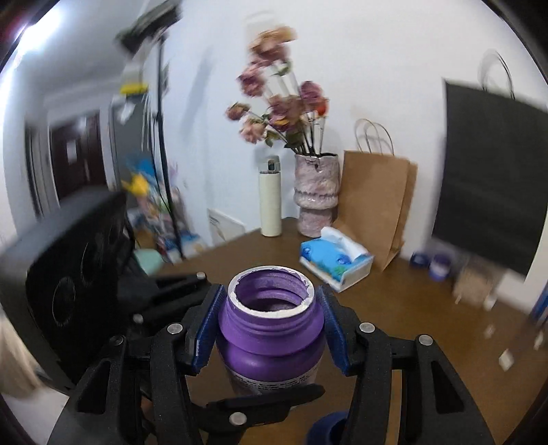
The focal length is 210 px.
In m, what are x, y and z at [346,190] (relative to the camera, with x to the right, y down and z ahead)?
(0.205, -0.114, 0.541)

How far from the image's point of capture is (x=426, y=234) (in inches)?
17.22

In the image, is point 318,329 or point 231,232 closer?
point 318,329

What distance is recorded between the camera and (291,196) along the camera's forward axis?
74.5 centimetres

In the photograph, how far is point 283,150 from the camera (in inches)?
28.30

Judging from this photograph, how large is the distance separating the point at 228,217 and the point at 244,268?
2.470 feet

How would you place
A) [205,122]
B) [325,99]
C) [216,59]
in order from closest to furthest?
1. [325,99]
2. [216,59]
3. [205,122]

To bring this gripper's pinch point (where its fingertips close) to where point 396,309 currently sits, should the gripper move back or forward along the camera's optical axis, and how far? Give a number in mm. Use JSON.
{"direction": "forward", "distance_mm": 203}

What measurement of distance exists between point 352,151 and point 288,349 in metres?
0.54

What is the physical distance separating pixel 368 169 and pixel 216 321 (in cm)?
48.9

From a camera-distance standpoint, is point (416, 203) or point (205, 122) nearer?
point (416, 203)

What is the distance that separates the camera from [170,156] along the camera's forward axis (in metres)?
1.69

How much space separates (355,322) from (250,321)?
47 millimetres

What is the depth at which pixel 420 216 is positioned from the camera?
0.44 meters

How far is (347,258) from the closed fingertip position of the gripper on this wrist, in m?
0.31

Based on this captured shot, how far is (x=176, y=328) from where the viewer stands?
7.9cm

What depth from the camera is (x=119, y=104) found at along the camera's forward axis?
168.7 centimetres

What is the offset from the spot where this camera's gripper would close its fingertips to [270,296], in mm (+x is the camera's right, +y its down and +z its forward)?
(-1, 2, -6)

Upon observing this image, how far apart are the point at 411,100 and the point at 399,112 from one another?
0.05m

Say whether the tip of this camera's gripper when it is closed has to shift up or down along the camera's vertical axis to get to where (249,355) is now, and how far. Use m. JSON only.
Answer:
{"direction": "down", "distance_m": 0.022}

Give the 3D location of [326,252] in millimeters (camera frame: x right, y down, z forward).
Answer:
(115, 42, 427)

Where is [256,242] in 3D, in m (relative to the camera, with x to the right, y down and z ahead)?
(-0.043, 0.028, 0.602)

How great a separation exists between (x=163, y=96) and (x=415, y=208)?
6.886 feet

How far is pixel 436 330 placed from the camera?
0.26 m

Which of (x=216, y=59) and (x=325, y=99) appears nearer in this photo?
(x=325, y=99)

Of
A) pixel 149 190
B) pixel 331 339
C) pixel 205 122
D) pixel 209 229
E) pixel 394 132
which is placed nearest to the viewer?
pixel 331 339

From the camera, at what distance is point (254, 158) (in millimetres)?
854
